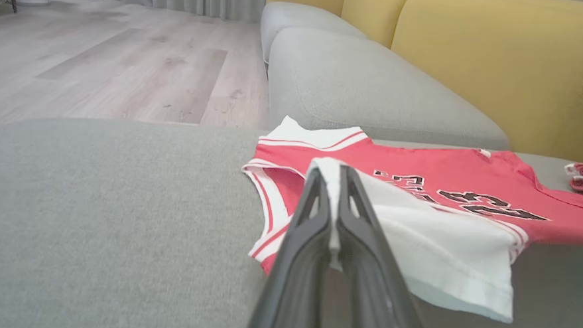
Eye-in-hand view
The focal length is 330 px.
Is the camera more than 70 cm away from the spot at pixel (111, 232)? No.
